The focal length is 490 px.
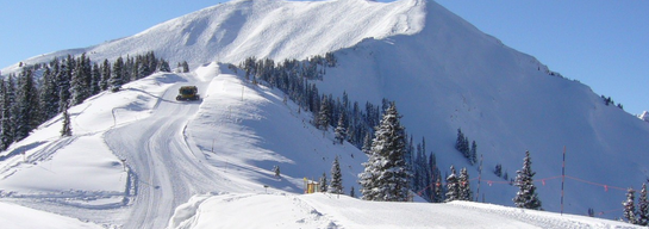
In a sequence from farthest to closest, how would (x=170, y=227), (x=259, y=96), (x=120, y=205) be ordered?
1. (x=259, y=96)
2. (x=120, y=205)
3. (x=170, y=227)

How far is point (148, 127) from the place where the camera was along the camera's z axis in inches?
1857

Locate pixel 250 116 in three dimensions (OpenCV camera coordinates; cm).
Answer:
(-851, 21, 5635)

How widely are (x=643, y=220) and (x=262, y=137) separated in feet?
111

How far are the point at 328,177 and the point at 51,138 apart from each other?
81.1 feet

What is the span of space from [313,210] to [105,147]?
25.1 metres

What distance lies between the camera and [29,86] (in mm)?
61841

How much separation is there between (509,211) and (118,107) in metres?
47.6

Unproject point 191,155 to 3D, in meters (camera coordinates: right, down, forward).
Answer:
(-10.73, 3.30, 39.23)

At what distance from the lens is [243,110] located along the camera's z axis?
58.0 m

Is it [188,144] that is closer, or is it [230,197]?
[230,197]

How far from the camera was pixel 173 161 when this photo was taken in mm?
36786

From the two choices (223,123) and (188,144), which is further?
(223,123)

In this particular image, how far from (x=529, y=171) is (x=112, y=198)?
29.6 m

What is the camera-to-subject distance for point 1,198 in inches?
944

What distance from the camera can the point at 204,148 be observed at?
42.7 m

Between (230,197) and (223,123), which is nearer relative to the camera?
(230,197)

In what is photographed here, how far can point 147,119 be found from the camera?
50983 millimetres

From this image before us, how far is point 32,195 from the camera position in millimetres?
24728

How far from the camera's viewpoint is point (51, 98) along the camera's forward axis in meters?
68.9

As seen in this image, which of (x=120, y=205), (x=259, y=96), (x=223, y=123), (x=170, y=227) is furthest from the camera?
(x=259, y=96)

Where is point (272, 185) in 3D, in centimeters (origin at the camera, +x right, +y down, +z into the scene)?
(-397, 533, 3702)

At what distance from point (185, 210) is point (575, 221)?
15.3 meters
